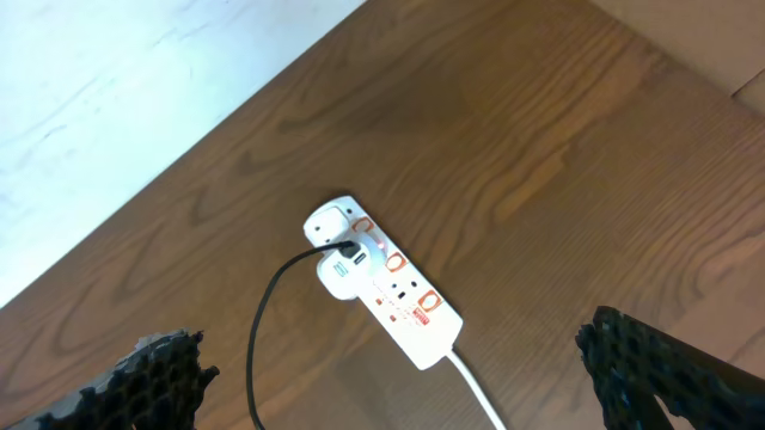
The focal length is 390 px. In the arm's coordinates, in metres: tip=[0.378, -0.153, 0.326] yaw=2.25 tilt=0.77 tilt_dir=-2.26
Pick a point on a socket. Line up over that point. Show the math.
Socket: at (378, 276)
Going straight down, the gripper lands at: (439, 345)
Gap right in the picture ≈ -0.062 m
Gap up in the picture ≈ 0.069 m
Picture right, in the arm's axes = (cos(yaw), sin(yaw)) = (cos(2.25), sin(2.25)) = (-0.628, 0.778)
Picture up, in the arm's axes = (-sin(yaw), cos(yaw)) = (-0.778, -0.628)
Move = gap right · picture right + gap up · picture up = -0.062 · (-0.628, 0.778) + 0.069 · (-0.778, -0.628) = (-0.015, -0.092) m
New position = tip + move = (0.378, -0.153) + (-0.015, -0.092) = (0.363, -0.245) m
Distance to move = √((-0.015)² + (-0.092)²) = 0.093 m
Lined up to begin with (within 0.02 m)? 0.093 ≥ 0.02, so no
